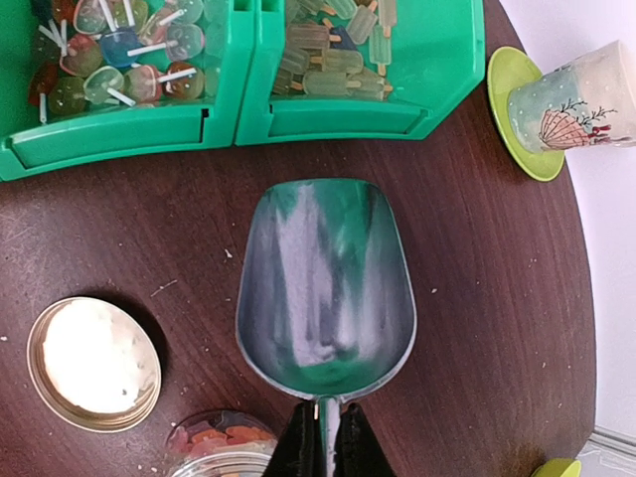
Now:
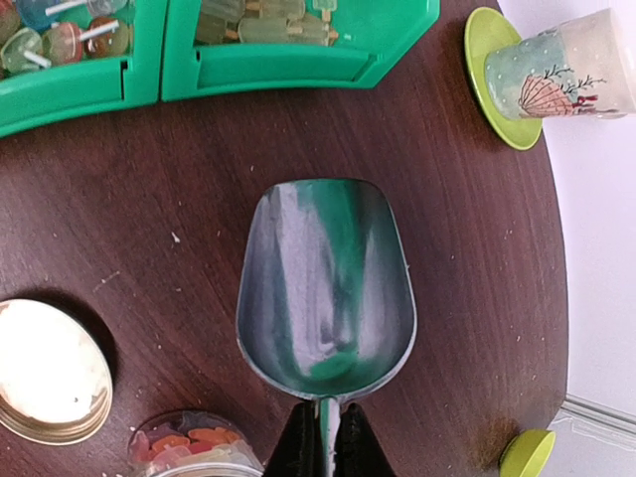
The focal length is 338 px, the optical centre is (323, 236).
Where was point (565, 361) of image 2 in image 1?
[594, 391]
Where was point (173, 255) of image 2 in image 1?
[225, 269]
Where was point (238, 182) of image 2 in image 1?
hidden
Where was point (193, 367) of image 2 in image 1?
[235, 370]
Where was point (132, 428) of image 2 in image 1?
[173, 424]
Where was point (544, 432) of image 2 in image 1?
[570, 460]
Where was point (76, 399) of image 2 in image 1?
[124, 392]
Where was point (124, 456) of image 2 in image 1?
[162, 450]
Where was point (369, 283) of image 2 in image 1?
moved
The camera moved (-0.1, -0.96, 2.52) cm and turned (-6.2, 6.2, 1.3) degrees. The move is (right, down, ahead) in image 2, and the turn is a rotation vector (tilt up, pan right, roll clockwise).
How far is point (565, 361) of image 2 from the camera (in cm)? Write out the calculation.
Same point in image 1: (594, 391)
Lens distortion: too large to triangulate
Depth ≈ 46.3 cm
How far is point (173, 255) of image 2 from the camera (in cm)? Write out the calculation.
Same point in image 1: (225, 269)
Lens distortion: too large to triangulate
Depth ≈ 16.3 cm
